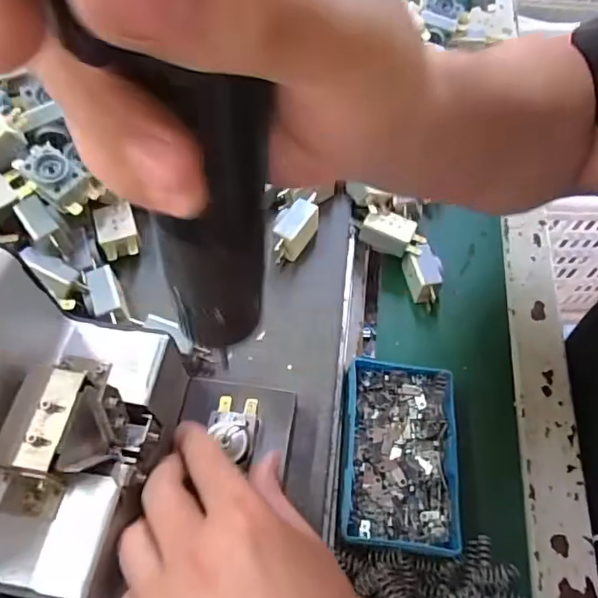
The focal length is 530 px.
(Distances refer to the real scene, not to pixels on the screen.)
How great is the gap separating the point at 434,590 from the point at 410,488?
57 millimetres

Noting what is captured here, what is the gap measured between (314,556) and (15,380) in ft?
0.531

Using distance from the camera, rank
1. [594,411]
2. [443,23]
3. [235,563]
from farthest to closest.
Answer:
[443,23] → [594,411] → [235,563]

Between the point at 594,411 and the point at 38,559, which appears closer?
the point at 38,559

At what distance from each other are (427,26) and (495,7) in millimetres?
152

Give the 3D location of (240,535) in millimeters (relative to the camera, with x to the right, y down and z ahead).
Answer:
(-24, 96, 213)

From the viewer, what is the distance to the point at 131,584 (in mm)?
226

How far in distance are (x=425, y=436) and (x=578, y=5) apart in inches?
56.15

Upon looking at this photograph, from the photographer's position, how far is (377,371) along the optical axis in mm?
366

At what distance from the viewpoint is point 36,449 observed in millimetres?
222

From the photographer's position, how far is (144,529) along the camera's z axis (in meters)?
0.237

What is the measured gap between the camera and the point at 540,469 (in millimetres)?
348

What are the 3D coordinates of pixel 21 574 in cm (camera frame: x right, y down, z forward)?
(-11.7, 11.6, 22.2)

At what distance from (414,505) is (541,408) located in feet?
0.386

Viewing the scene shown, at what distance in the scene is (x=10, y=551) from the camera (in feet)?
0.744

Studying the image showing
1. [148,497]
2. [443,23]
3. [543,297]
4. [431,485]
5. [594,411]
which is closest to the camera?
[148,497]

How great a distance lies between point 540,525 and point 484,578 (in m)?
0.053

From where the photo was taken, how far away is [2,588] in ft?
0.716

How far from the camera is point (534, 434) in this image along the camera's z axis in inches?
14.19

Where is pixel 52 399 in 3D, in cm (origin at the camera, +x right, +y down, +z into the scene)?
(-10.8, 4.4, 23.2)

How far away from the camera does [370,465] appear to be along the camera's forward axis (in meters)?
0.343

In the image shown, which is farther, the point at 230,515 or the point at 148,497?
the point at 148,497

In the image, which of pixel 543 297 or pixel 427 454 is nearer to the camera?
pixel 427 454
